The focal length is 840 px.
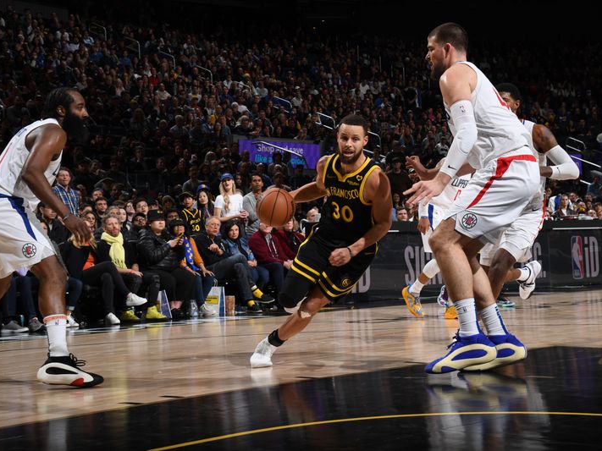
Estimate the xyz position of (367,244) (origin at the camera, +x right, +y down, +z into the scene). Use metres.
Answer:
(0.42, 0.12, 5.36)

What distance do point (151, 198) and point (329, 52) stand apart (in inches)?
588

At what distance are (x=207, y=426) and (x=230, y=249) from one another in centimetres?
759

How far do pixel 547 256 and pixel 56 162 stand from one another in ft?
36.1

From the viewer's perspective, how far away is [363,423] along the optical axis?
3.46m

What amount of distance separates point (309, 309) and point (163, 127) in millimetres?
11167

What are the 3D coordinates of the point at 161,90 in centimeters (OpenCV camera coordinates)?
(-294, -283, 1769)

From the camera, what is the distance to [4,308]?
8.74m

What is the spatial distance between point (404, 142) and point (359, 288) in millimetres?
9596

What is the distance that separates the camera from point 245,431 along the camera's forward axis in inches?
133

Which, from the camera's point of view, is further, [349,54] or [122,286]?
[349,54]

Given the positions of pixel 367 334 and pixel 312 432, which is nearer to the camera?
pixel 312 432

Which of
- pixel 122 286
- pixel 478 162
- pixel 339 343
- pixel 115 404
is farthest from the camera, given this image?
pixel 122 286

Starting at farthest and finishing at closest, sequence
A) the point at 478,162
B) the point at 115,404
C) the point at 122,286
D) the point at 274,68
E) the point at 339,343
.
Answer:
the point at 274,68, the point at 122,286, the point at 339,343, the point at 478,162, the point at 115,404

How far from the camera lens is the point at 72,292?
9008 mm

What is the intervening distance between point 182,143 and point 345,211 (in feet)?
34.7

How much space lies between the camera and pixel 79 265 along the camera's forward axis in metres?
9.21

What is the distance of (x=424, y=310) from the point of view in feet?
33.5

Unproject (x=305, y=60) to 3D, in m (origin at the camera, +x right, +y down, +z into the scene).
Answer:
(0.12, -4.83, 24.58)

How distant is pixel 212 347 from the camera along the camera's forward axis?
6751mm

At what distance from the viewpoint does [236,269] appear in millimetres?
10701

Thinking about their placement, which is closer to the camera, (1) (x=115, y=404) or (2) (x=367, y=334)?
(1) (x=115, y=404)

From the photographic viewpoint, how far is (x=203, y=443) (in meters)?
3.16
